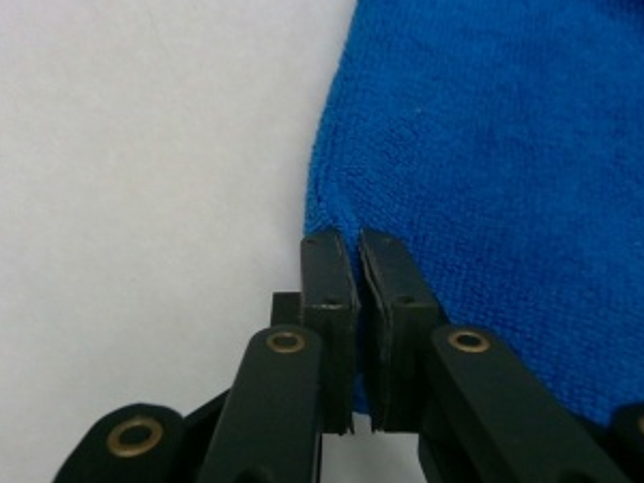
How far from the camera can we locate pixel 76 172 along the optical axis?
13.3 cm

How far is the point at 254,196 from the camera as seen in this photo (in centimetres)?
13.3

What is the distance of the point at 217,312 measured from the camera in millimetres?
119

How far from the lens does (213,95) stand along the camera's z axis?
0.481 feet

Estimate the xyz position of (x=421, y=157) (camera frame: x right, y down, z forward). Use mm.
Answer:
(22, -19, 104)

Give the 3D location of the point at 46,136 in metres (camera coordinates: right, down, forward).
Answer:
(-0.084, -0.032, 0.138)

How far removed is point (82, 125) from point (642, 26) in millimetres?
165

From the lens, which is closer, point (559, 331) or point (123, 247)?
point (559, 331)

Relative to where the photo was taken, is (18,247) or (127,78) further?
(127,78)

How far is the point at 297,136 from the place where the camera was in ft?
0.466

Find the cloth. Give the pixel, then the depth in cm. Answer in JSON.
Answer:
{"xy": [539, 181], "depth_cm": 10.4}

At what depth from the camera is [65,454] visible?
10.4cm

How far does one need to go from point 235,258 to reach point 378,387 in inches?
2.45

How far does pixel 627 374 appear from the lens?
0.285 feet

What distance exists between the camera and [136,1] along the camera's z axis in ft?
0.532

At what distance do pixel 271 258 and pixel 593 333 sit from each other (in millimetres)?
75

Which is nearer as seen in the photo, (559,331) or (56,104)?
(559,331)

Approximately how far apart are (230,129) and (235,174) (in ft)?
0.053
